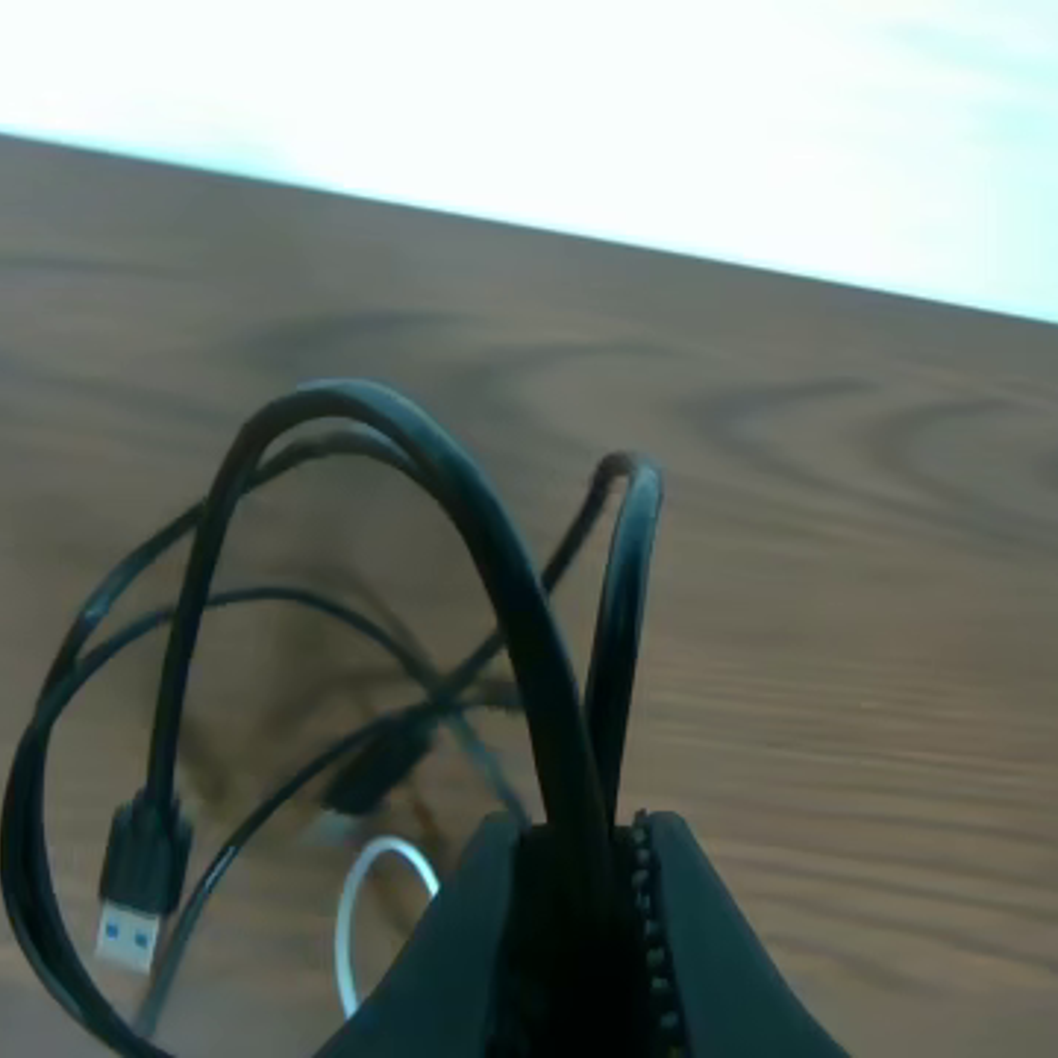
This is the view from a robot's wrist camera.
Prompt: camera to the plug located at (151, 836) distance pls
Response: 31.1 cm.

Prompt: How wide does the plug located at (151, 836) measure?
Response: It's about 2.6 cm across.

